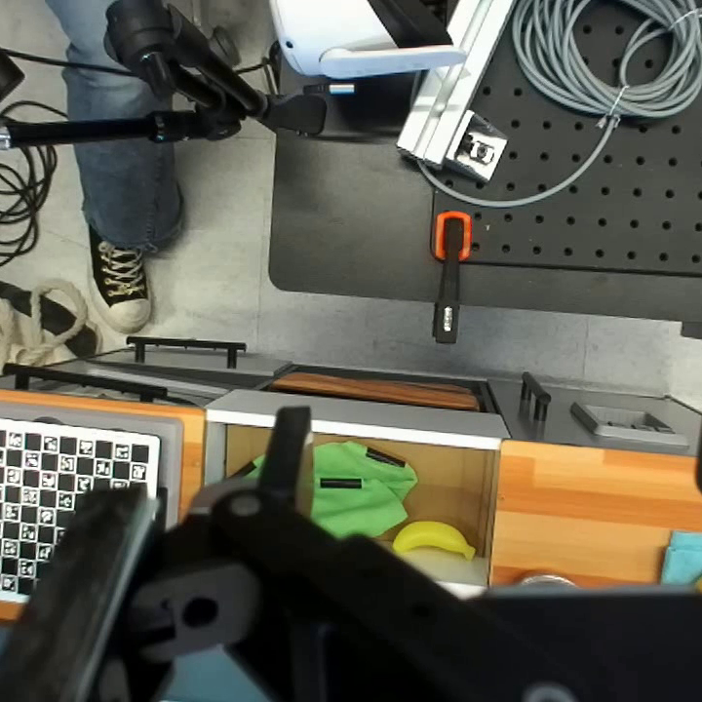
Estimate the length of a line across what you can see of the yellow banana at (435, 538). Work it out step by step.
True size ~ 8.5 cm
Edges: (397, 534), (467, 542)
Apparent size = sqrt((467 - 397)**2 + (542 - 534)**2) = 70 px
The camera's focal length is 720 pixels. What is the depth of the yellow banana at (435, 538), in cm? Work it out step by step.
Depth = focal length * true size / apparent size = 720 * 8.5 / 70 = 87.4 cm
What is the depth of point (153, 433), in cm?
78.7
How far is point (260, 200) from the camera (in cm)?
135.2
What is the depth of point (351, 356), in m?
1.35
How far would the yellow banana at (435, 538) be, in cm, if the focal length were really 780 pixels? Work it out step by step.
Depth = focal length * true size / apparent size = 780 * 8.5 / 70 = 94.7 cm
